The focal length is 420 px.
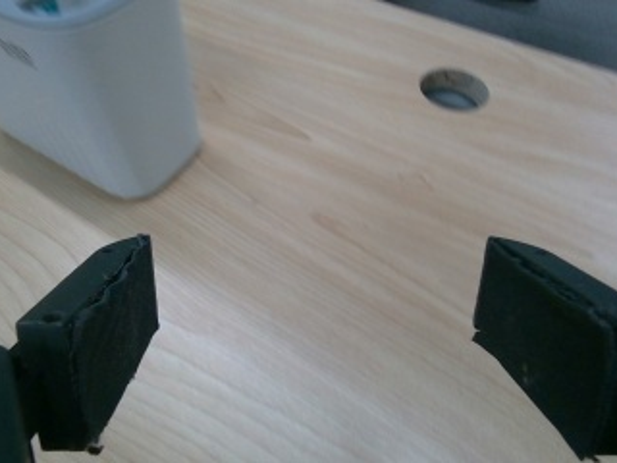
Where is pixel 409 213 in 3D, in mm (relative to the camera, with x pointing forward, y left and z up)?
(244, -57, 10)

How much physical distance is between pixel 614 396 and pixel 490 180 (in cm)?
21.3

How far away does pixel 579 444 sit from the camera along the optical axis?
0.239 feet

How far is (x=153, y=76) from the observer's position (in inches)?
7.83

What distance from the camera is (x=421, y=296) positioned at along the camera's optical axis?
0.215 meters

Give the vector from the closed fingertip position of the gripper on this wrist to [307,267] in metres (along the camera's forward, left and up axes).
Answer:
(0.107, 0.002, -0.012)

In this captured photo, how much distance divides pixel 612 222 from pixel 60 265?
0.306 m

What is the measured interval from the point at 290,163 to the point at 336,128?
4.5 cm

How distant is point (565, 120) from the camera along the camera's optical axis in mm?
299

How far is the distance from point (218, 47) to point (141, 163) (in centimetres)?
15.3

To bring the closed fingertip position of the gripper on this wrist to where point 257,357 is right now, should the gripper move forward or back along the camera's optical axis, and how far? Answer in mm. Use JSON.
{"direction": "forward", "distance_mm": 79}

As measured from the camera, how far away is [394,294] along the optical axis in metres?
0.215

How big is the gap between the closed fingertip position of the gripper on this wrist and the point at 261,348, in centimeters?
9.8

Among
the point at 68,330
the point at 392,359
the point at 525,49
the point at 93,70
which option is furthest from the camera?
the point at 525,49

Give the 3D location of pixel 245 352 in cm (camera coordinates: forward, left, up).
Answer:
(19.3, 2.9, -5.6)

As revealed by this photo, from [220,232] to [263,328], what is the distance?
0.061 metres

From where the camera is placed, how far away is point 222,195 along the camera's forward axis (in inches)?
9.62

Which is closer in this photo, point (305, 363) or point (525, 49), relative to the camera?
point (305, 363)

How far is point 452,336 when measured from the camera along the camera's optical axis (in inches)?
8.01

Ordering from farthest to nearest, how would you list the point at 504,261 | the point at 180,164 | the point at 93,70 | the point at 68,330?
the point at 180,164
the point at 93,70
the point at 504,261
the point at 68,330

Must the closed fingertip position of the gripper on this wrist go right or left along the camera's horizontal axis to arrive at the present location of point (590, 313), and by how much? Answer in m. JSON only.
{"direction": "right", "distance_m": 0.044}

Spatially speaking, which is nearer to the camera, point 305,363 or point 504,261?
point 504,261

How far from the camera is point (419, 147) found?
0.905ft

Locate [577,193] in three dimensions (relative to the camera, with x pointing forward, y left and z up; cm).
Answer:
(26.0, -16.0, 2.2)

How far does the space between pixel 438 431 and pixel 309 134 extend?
0.186 meters

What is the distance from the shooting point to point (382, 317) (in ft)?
0.679
